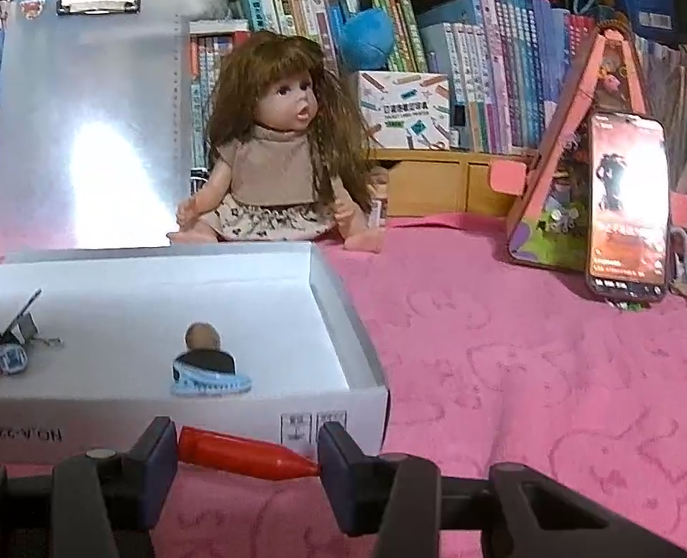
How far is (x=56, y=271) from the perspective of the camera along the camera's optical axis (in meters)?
0.38

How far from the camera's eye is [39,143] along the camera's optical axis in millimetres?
511

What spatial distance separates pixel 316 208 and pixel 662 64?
579 millimetres

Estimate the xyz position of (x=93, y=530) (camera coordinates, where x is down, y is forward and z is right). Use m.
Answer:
(0.035, 0.063, -0.034)

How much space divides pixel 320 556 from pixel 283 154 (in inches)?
17.51

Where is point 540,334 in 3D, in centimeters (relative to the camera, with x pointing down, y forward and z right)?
(3.8, 36.7, 14.3)

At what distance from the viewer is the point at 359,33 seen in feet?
2.01

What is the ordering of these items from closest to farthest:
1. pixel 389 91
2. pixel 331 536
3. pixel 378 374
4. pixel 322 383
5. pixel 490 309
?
pixel 331 536
pixel 378 374
pixel 322 383
pixel 490 309
pixel 389 91

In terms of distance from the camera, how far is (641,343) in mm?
357

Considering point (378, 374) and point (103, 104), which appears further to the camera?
point (103, 104)

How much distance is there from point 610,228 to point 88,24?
59.6 cm

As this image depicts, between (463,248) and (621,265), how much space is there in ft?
0.63

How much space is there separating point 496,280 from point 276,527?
0.35m

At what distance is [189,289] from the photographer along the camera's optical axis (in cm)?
39.4

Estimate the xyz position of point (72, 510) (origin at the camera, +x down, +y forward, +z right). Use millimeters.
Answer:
(35, 66, -39)

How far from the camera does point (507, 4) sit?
660mm

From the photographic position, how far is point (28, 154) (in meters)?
0.50

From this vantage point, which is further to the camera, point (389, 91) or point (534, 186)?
point (389, 91)

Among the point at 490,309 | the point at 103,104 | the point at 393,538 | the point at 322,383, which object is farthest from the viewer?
the point at 103,104

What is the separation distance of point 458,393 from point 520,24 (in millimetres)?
605

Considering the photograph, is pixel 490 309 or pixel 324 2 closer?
pixel 490 309

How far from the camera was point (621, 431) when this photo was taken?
249 mm

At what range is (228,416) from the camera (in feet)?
0.66
